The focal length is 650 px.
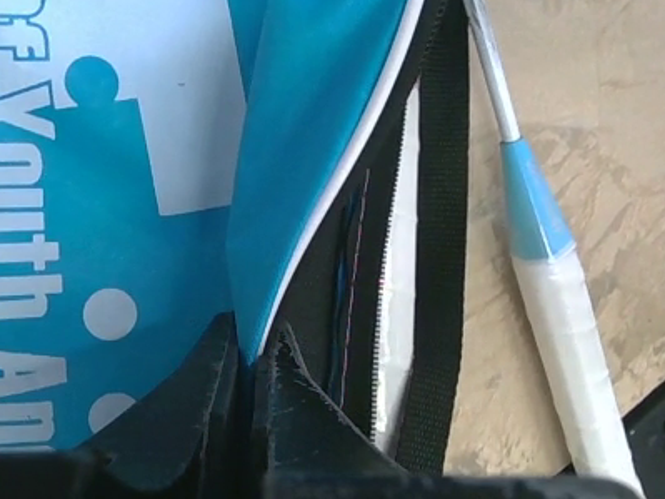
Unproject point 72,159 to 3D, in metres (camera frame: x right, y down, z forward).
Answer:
(-0.059, -0.020, 0.142)

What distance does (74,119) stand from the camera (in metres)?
0.141

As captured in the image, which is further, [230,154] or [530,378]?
[530,378]

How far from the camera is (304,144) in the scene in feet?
0.426

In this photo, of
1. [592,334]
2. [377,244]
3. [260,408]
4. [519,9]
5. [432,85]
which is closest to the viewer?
[260,408]

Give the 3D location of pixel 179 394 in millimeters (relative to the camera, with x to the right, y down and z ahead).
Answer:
(-23, 22, 97)

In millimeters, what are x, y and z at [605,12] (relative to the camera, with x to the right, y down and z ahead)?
(126, -109, 303)

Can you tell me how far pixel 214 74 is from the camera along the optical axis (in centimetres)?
15.3

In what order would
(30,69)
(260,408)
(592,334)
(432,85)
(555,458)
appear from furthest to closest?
(555,458), (592,334), (432,85), (30,69), (260,408)

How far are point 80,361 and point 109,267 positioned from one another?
0.074ft

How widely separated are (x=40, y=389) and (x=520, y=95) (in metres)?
0.220

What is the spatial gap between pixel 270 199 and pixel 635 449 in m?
0.316

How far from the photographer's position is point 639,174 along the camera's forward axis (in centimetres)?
33.7

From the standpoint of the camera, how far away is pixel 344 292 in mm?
206

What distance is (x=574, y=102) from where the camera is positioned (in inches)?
11.78

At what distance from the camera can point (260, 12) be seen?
0.153 m

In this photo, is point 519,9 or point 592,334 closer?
point 519,9

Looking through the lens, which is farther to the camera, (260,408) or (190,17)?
(190,17)

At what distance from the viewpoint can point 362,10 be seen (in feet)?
0.423

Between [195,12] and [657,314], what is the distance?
1.036 ft

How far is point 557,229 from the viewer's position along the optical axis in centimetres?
27.1

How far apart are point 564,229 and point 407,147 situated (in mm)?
86

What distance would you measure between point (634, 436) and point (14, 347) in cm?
33.2
